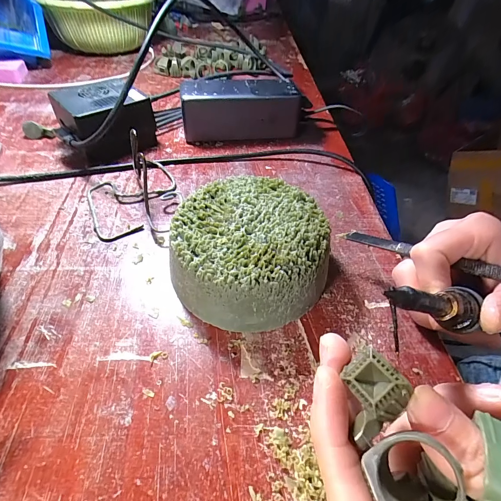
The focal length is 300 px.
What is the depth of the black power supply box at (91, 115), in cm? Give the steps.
Edge pixels: (59, 124), (152, 105)
Actual span ≈ 9.9 cm
Span in pixels = √((152 − 59)² + (124 − 105)²) = 95 px
Distance from the camera = focal length × actual span / span in pixels = 300 × 9.9 / 95 = 31.3 cm
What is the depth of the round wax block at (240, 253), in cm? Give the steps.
Edge pixels: (169, 253), (330, 253)
Actual span ≈ 10.8 cm
Span in pixels = 330 − 169 = 161 px
Distance from the camera = focal length × actual span / span in pixels = 300 × 10.8 / 161 = 20.1 cm
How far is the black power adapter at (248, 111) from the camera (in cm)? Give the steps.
Edge pixels: (181, 112), (301, 106)
Actual span ≈ 13.6 cm
Span in pixels = √((301 − 181)² + (112 − 106)²) = 120 px
Distance from the camera = focal length × actual span / span in pixels = 300 × 13.6 / 120 = 34.0 cm
